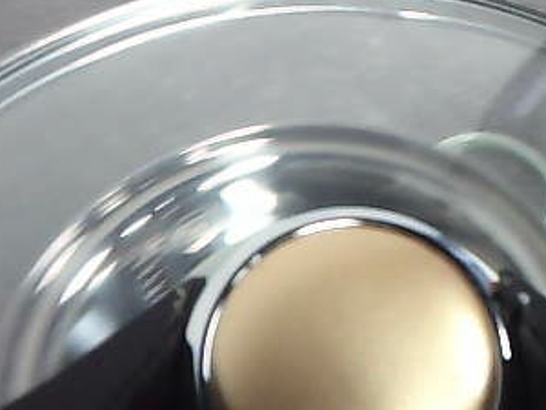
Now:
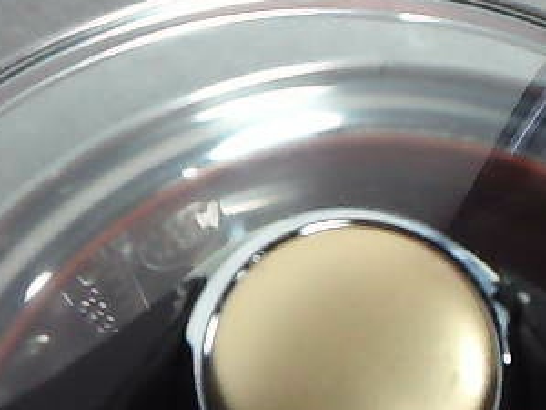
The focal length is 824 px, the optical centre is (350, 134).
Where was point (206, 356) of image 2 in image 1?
moved
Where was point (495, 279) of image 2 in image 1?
moved
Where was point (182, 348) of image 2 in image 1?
on the gripper
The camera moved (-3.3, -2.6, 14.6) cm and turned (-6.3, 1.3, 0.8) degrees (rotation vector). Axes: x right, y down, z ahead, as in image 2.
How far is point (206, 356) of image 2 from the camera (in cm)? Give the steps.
In image 1: it moved, so can't triangulate
Depth: about 10.6 cm
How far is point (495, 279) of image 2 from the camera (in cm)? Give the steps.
In image 1: it moved, so can't triangulate
Depth: about 12.0 cm
